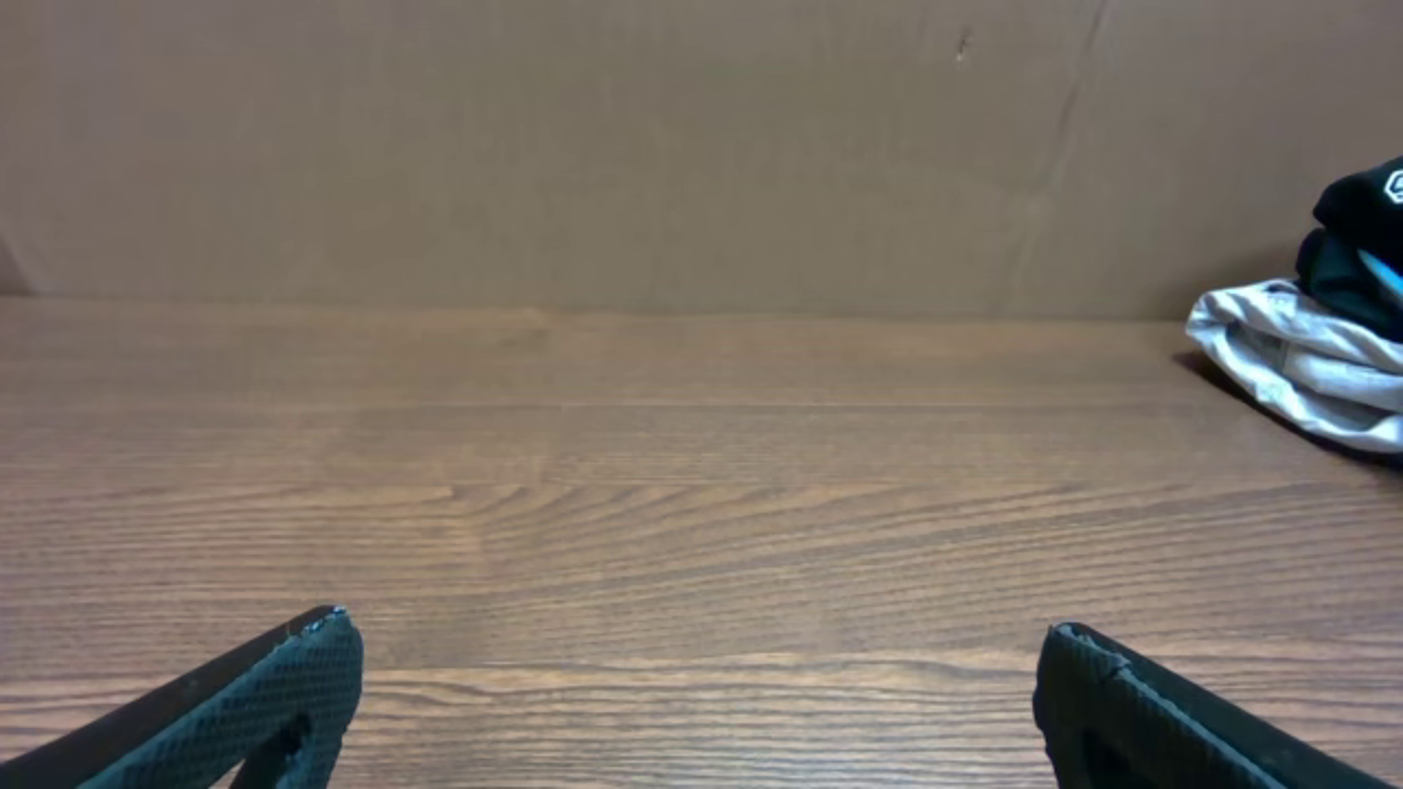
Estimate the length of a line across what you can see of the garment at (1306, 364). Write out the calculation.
Physical size: about 7.5 cm
Edges: (1278, 413), (1334, 316)
Apparent size = sqrt((1334 - 1278)^2 + (413 - 316)^2) = 112 px
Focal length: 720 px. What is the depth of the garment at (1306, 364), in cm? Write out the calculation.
Depth = focal length * physical size / apparent size = 720 * 7.5 / 112 = 48.2 cm
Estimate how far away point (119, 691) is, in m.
0.271
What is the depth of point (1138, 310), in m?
0.670
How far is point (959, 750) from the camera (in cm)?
27.3
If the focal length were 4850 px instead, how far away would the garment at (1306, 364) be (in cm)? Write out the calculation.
Depth = focal length * physical size / apparent size = 4850 * 7.5 / 112 = 324.8 cm
